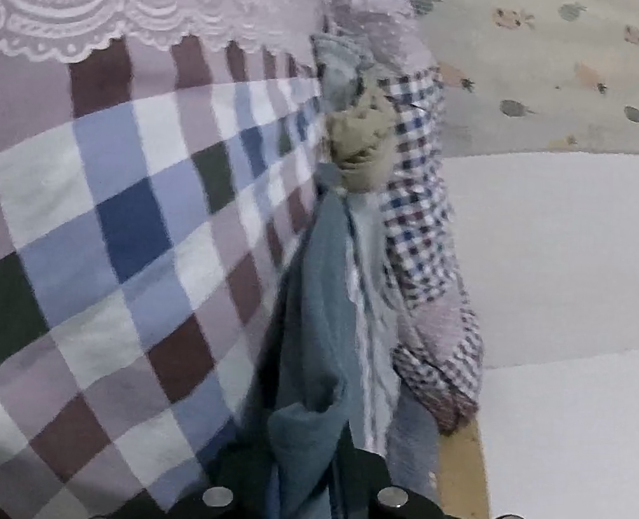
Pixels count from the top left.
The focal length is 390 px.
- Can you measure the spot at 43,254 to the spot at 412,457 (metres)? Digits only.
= 1.251
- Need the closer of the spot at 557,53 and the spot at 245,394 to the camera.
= spot at 245,394
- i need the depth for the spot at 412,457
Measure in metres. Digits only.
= 1.101
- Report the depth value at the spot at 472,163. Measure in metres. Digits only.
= 1.387
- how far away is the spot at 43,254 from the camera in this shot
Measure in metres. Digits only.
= 0.082
